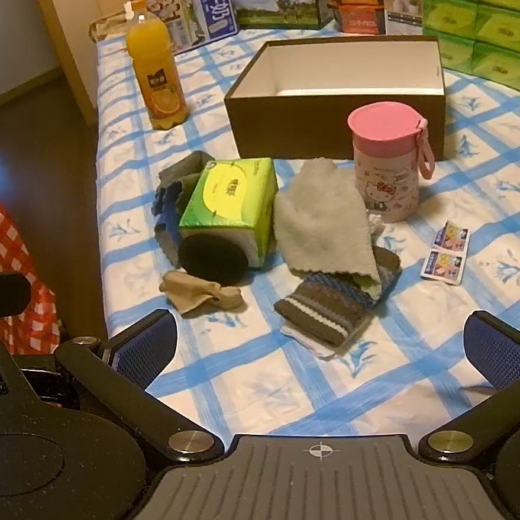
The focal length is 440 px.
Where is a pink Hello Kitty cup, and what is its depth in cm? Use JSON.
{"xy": [391, 147], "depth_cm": 52.0}
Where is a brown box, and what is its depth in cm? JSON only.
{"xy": [290, 104], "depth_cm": 65.4}
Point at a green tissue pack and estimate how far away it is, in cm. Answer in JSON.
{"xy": [233, 195], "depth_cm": 54.8}
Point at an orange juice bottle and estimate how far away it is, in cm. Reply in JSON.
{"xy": [148, 40], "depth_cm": 76.2}
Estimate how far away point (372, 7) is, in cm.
106.5
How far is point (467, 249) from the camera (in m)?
0.540
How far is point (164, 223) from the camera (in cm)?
62.2
